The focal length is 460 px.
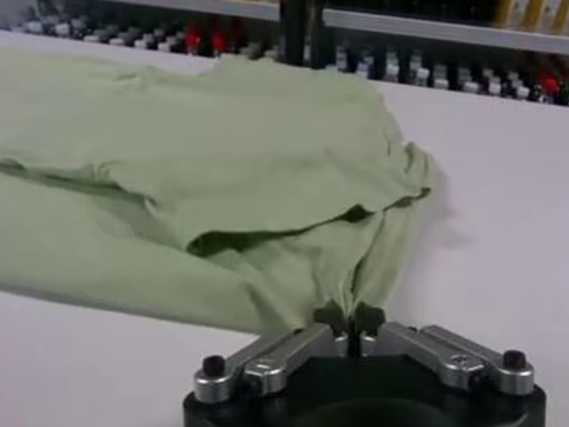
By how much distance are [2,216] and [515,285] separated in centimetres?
31.8

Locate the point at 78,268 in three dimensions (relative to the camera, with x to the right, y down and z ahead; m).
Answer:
(-0.112, 0.030, 0.264)

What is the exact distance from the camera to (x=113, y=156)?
36.0 cm

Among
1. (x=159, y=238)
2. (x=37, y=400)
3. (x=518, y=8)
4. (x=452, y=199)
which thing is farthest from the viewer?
(x=518, y=8)

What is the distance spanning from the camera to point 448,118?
454 millimetres

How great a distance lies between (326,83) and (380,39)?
3.236 ft

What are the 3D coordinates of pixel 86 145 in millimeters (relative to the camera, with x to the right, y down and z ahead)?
(-153, -53, 376)

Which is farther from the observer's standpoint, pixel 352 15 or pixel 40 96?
pixel 352 15

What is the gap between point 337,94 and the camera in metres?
0.48

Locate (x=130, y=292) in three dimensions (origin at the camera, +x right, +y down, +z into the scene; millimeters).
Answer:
(-80, 41, 251)

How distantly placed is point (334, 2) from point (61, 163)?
99.7cm

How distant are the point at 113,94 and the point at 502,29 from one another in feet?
3.28

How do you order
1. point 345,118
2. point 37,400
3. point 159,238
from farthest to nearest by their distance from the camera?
point 345,118 → point 159,238 → point 37,400

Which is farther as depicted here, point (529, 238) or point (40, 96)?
point (40, 96)

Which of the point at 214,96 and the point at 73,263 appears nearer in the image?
the point at 73,263

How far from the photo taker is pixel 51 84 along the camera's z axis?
1.545ft

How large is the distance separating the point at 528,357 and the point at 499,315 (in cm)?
2.8

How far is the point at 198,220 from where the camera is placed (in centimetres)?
29.6

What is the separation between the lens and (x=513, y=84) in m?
1.21

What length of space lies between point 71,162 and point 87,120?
7.7cm

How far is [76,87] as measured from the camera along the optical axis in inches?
18.50

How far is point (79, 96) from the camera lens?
1.488 feet

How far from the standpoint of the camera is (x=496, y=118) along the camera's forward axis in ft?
1.51
